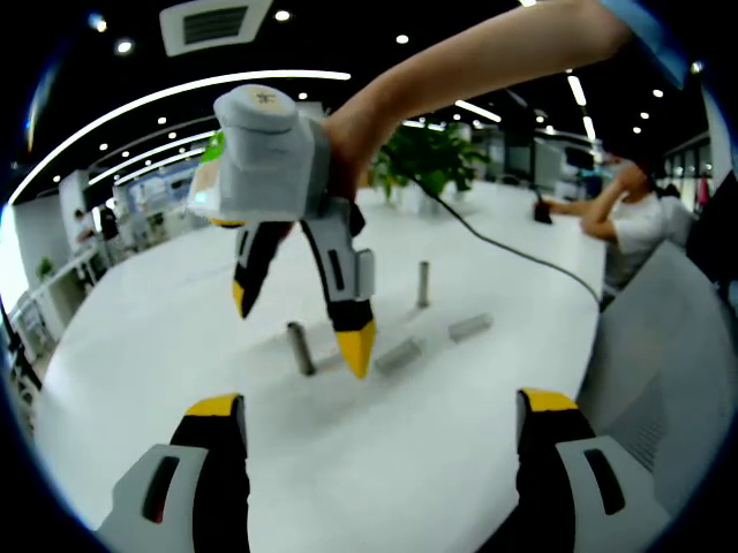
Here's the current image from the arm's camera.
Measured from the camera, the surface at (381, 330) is eleven inches away.
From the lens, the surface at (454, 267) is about sixteen inches away.
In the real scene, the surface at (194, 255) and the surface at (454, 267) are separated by twenty-six inches, point to point.
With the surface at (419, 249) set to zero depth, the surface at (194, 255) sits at three inches.
